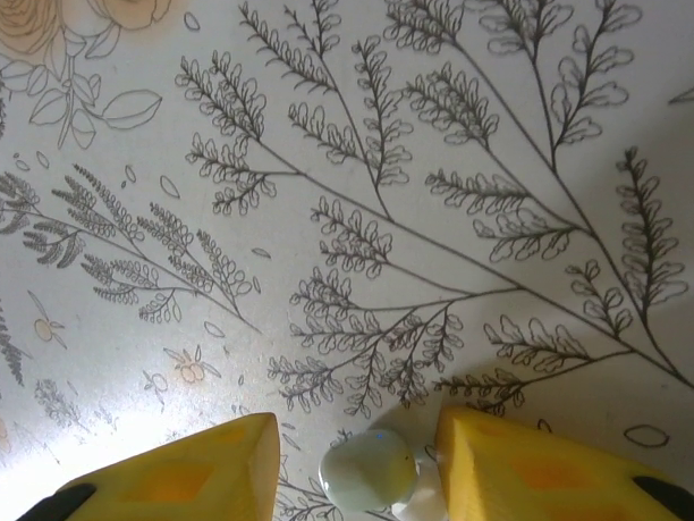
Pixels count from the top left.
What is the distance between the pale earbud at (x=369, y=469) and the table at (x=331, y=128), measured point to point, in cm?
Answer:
6.8 centimeters
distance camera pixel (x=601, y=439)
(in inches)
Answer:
3.1 inches
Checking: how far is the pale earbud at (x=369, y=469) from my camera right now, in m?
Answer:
0.089 meters
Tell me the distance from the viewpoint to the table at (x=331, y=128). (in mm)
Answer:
86 millimeters
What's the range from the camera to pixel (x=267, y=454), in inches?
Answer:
3.3 inches
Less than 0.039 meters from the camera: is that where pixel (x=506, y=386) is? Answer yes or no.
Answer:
No
